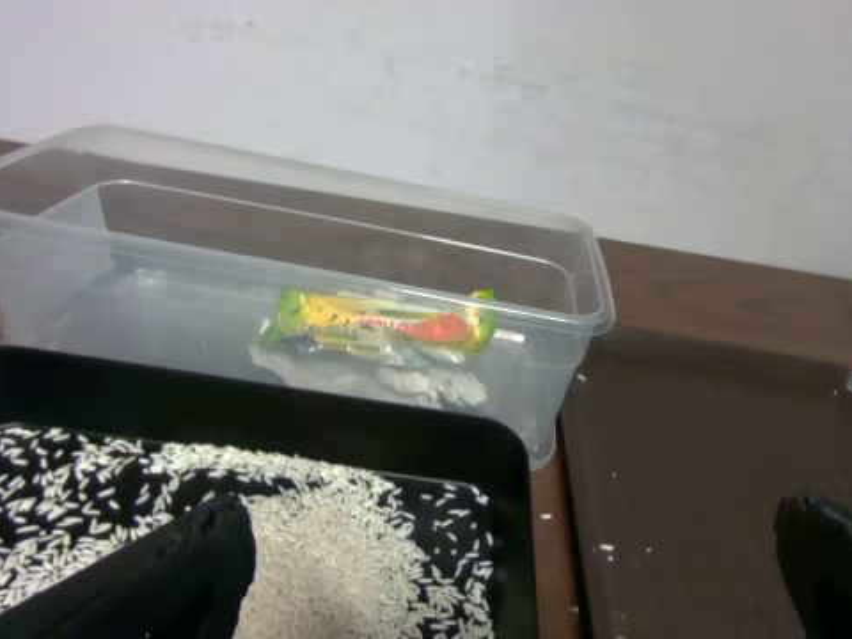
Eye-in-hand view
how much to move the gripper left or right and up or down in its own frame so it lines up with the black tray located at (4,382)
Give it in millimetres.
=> The in-plane displacement from the gripper axis to the black tray located at (4,382) amounts to 239mm to the left and 73mm down.
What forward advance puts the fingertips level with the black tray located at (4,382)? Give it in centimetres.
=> Counting only the direction the gripper points, the black tray located at (4,382) is ahead of the jaw tips by 15.7cm.
